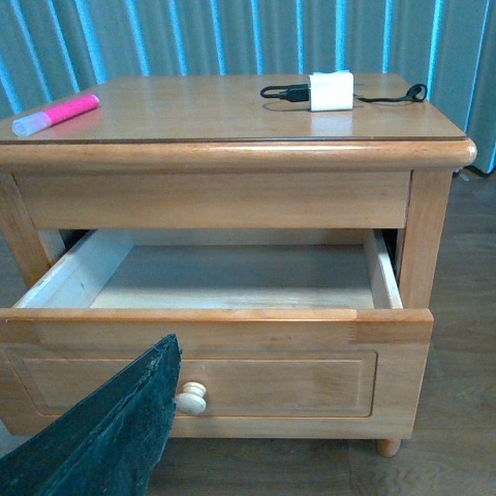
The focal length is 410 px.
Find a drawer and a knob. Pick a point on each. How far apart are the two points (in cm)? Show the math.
Drawer: at (303, 346), depth ≈ 31.5 cm
Knob: at (190, 403), depth ≈ 32.1 cm
Offset across the image ≈ 10.0 cm
Depth offset = 32.1 - 31.5 = 0.6 cm
Distance = sqrt(offset across the image^2 + depth offset^2) = sqrt(10.0^2 + 0.6^2) = 10.0 cm
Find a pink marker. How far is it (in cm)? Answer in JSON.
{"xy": [39, 121], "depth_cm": 39.1}
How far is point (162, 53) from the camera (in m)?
1.359
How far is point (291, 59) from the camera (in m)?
1.411
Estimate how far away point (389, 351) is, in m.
0.315
